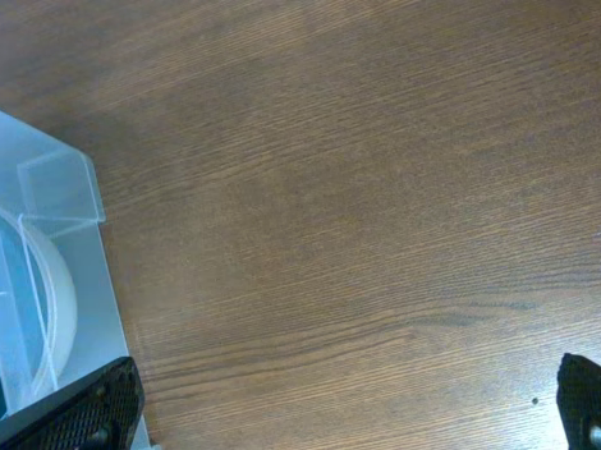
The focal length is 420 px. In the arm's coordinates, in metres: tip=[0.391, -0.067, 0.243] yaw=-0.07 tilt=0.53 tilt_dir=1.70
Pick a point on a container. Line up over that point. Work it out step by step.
Container: pixel (18, 178)
Where the gripper would land: (376, 299)
Gap right in the image ~ -0.256 m
Gap up in the image ~ 0.089 m
Image right, in the arm's axes = (cos(yaw), sin(yaw)) = (cos(-0.07), sin(-0.07)) = (0.998, -0.070)
Image up, in the arm's axes = (-sin(yaw), cos(yaw)) = (0.070, 0.998)
Move = gap right * image right + gap up * image up = -0.256 * (0.998, -0.070) + 0.089 * (0.070, 0.998) = (-0.249, 0.107) m
New position = tip + move = (0.391, -0.067) + (-0.249, 0.107) = (0.142, 0.040) m
Length of the move = sqrt((-0.249)**2 + 0.107**2) = 0.271 m
Lined up before the move (within 0.02 m)? 0.271 >= 0.02, so no
